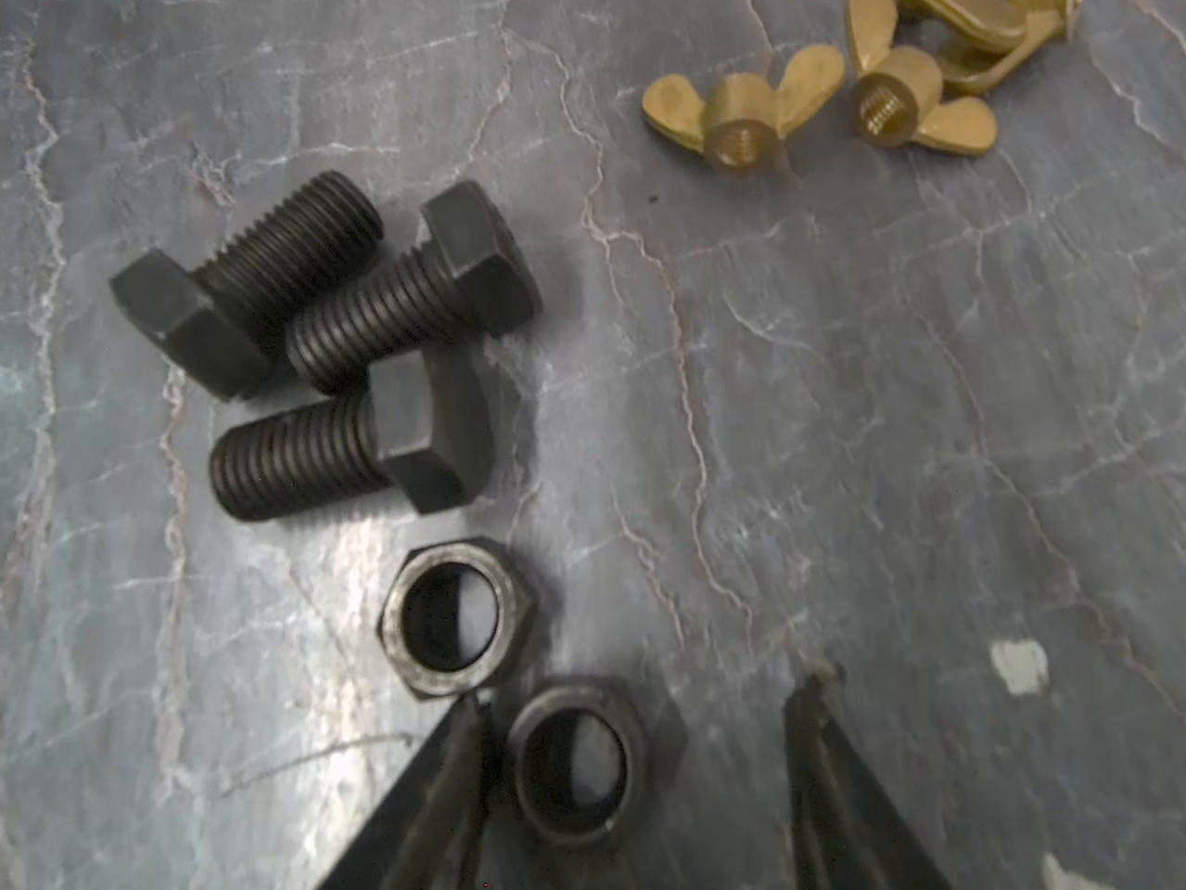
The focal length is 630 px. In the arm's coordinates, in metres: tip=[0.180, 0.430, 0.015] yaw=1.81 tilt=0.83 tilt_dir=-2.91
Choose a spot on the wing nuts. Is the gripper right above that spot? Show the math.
Wing nuts: pixel (745, 106)
Spot straight below the gripper: (623, 742)
Offset right in the image ≈ 0.022 m
Offset up in the image ≈ 0.102 m
Image right, in the arm's axes = (cos(yaw), sin(yaw)) = (cos(1.81), sin(1.81)) = (-0.237, 0.972)
Image up, in the arm's axes = (-sin(yaw), cos(yaw)) = (-0.972, -0.237)
Move = offset right · image right + offset up · image up = 0.022 · (-0.237, 0.972) + 0.102 · (-0.972, -0.237) = (-0.104, -0.003) m
Target = tip + move = (0.180, 0.430) + (-0.104, -0.003) = (0.076, 0.427) m
Distance to move = √((-0.104)² + (-0.003)²) = 0.104 m
Lined up (within 0.02 m)? 0.104 ≥ 0.02, so no
